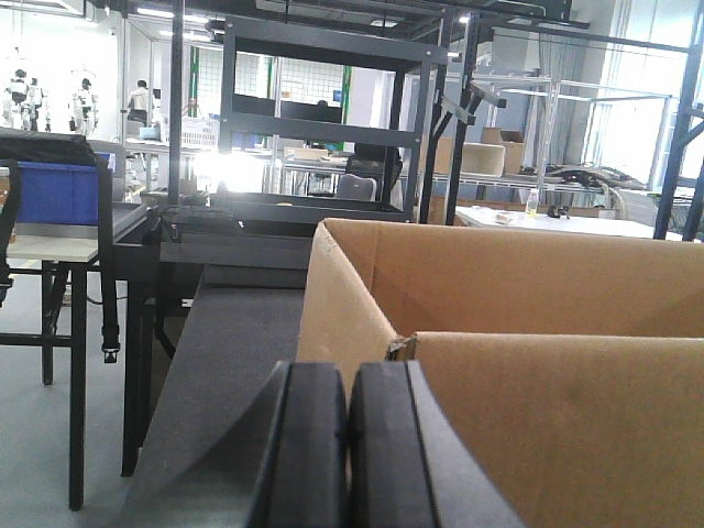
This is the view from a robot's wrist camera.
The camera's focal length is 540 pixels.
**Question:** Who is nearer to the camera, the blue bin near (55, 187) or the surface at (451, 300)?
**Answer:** surface at (451, 300)

